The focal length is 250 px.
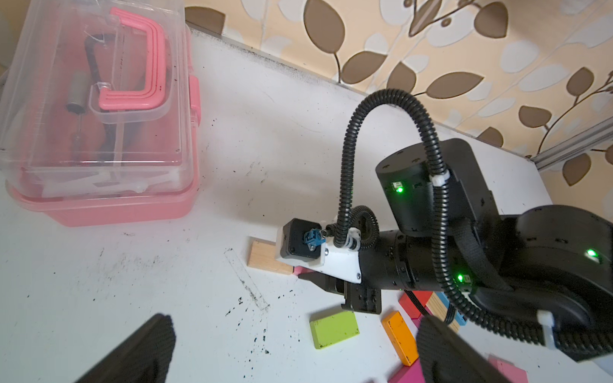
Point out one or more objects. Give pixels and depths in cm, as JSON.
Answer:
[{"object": "lime green block", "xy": [334, 329], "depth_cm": 32.7}, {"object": "pink translucent box", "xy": [100, 115], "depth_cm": 21.8}]

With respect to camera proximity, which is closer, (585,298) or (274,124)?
(585,298)

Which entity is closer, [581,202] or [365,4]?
[365,4]

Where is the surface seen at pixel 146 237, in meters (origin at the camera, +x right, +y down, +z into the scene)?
(-0.192, 0.051, 0.297)

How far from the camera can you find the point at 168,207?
0.28 m

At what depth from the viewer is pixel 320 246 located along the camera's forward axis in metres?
0.23

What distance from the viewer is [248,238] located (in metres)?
0.34

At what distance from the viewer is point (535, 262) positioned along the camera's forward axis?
0.554 ft

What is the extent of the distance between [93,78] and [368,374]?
1.443 feet

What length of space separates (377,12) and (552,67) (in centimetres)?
40.4

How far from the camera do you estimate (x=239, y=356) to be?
0.937ft

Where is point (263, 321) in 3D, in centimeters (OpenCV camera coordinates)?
(-5.3, 14.7, 30.9)

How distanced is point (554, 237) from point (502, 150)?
67.4 centimetres

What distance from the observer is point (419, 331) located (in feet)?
0.32

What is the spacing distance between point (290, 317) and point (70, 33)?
0.38 m

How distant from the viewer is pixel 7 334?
0.22 m

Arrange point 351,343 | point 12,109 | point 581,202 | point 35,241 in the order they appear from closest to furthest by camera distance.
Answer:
1. point 12,109
2. point 35,241
3. point 351,343
4. point 581,202

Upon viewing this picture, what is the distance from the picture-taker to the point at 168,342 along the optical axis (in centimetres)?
9.2
